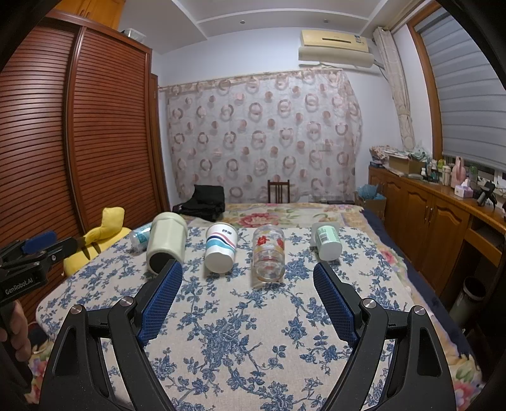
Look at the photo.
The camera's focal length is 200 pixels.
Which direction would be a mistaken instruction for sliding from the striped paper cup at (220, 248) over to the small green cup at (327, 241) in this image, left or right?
left
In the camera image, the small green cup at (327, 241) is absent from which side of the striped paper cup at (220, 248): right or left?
left
